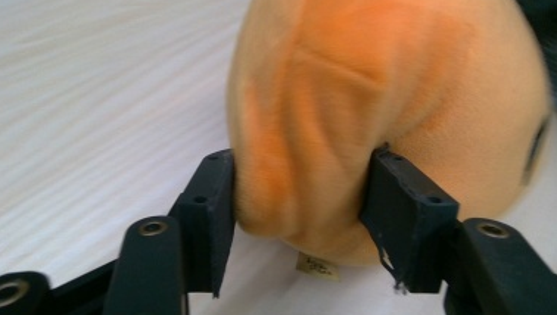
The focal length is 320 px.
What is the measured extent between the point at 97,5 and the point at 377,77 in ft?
0.80

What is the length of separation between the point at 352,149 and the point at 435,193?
0.081ft

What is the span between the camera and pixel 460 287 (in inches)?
2.69

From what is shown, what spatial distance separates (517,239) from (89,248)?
163mm

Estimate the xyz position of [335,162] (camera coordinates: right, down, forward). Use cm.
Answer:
(1.6, 0.1, 9.1)

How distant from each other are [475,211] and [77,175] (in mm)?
183

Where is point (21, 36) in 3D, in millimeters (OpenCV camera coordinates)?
(-173, -82, 211)

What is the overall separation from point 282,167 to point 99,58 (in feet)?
0.60

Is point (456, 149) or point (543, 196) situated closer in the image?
point (456, 149)

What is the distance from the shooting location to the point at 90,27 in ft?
0.74

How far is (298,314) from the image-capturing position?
147mm

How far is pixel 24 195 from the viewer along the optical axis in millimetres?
157

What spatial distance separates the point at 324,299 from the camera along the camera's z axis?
15.3 centimetres

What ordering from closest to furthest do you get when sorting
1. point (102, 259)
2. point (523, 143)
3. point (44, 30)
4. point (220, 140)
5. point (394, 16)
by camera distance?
point (394, 16) < point (523, 143) < point (102, 259) < point (220, 140) < point (44, 30)

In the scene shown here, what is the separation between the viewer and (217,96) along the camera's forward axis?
0.21 meters

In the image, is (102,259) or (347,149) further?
(102,259)

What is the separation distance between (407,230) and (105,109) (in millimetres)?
183

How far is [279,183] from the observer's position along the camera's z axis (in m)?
0.09

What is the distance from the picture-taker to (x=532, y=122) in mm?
122

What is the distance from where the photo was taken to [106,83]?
0.659ft

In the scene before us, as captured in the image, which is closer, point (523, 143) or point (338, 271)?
point (523, 143)

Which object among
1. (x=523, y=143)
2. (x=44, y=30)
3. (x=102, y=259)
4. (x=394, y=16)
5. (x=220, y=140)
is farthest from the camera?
(x=44, y=30)

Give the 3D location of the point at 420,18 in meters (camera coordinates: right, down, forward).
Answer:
(0.045, -0.044, 0.102)
